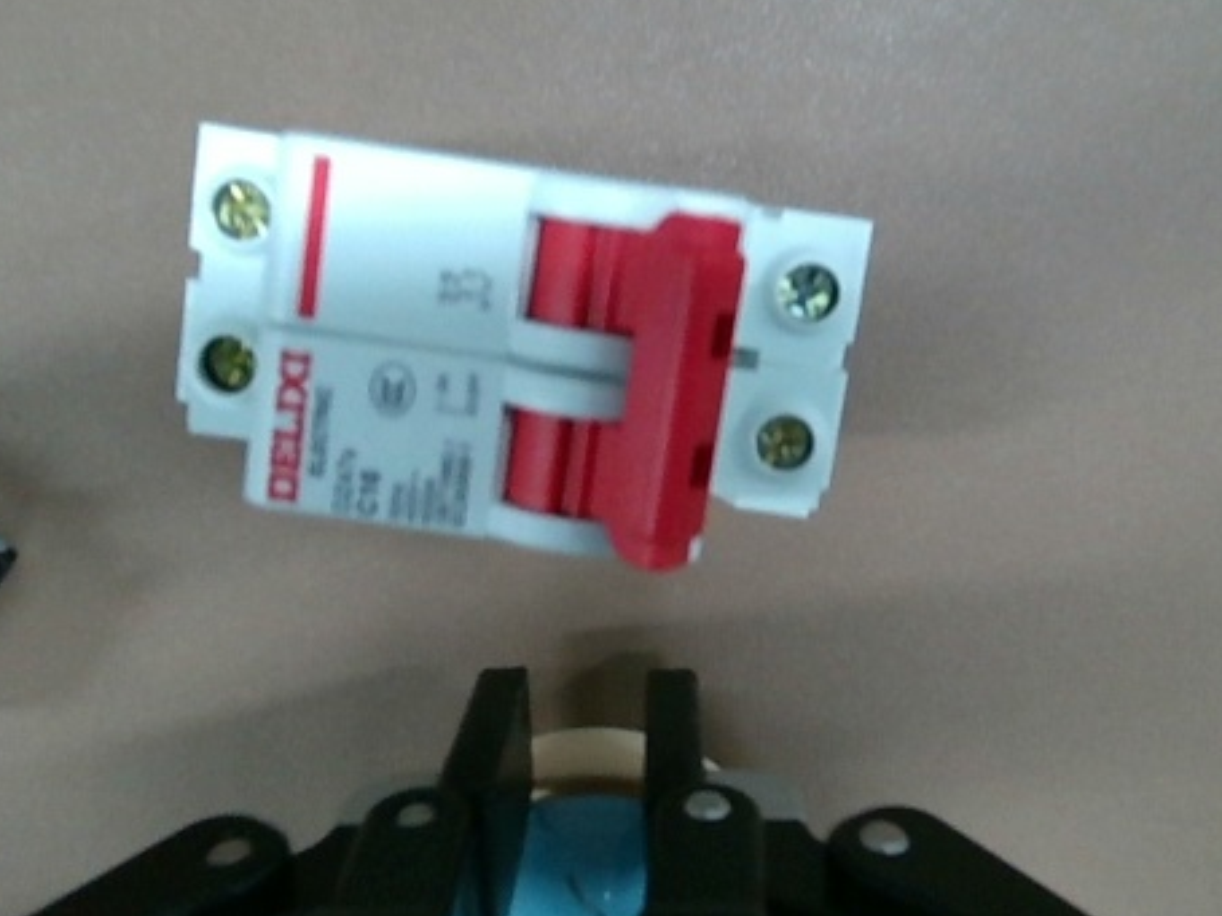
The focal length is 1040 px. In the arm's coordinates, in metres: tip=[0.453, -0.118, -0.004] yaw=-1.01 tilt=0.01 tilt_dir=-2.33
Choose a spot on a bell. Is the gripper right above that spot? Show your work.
Bell: at (581, 895)
Where the gripper would land: (584, 729)
Gap right in the picture ~ 0.001 m
Gap up in the picture ~ -0.010 m
Picture right, in the arm's axes = (cos(yaw), sin(yaw)) = (cos(-1.01), sin(-1.01)) = (0.532, -0.847)
Picture up, in the arm's axes = (-sin(yaw), cos(yaw)) = (0.847, 0.532)
Move = gap right * picture right + gap up * picture up = 0.001 * (0.532, -0.847) + (-0.010) * (0.847, 0.532) = (-0.008, -0.006) m
Goal = tip + move = (0.453, -0.118) + (-0.008, -0.006) = (0.445, -0.124) m
Distance to move = sqrt((-0.008)**2 + (-0.006)**2) = 0.010 m
Lined up (within 0.02 m)? 0.010 < 0.02, so yes
